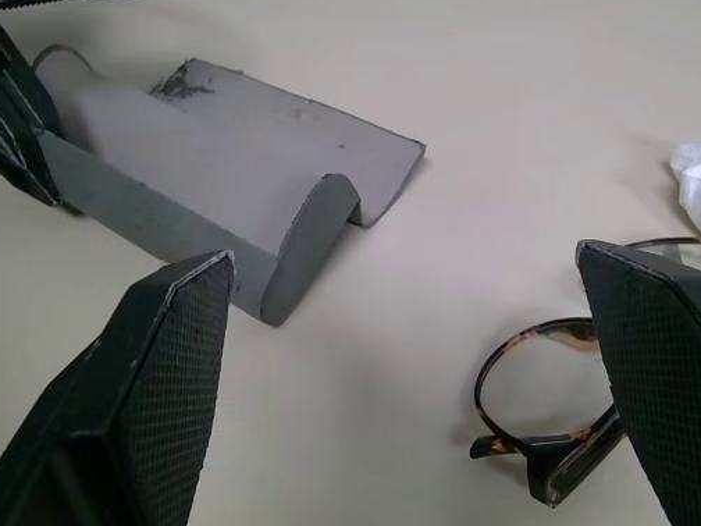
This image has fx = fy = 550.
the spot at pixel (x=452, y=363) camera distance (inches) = 7.6
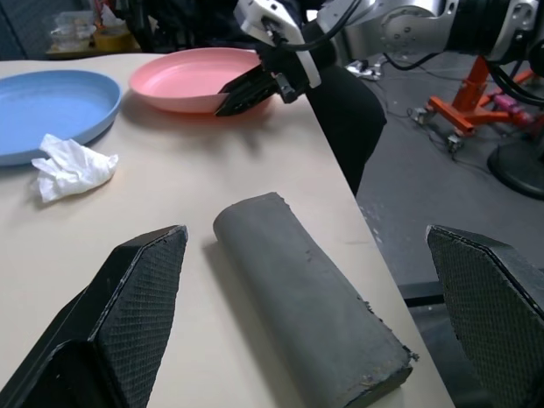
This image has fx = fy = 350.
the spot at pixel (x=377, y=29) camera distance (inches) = 12.9
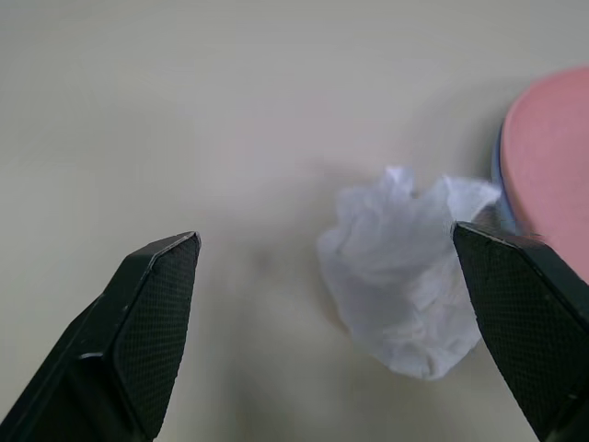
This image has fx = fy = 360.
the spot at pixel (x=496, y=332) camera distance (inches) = 3.1
